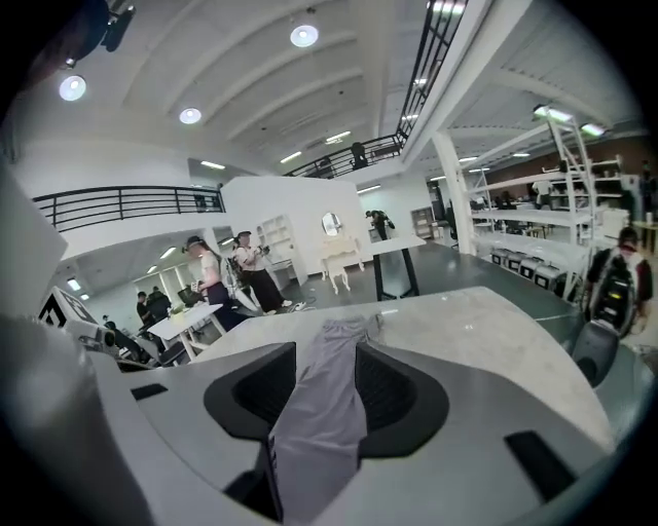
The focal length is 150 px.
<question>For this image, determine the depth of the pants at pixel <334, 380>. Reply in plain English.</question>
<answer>It's 1.0 ft away.</answer>
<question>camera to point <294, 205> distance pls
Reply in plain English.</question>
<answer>The depth is 12.5 ft.</answer>
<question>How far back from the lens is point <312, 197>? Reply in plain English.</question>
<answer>It's roughly 12.0 ft from the lens.</answer>
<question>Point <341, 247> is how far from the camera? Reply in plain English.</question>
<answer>It's about 11.4 ft away.</answer>
